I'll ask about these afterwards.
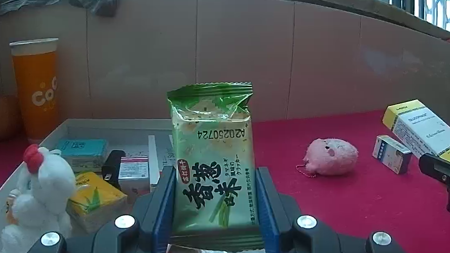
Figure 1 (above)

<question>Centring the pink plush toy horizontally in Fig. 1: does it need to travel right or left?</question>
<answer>Left.</answer>
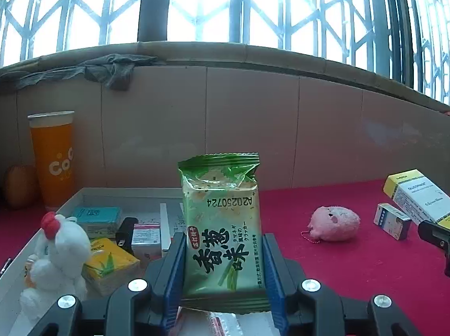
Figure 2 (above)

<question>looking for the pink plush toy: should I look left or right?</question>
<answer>Right.</answer>
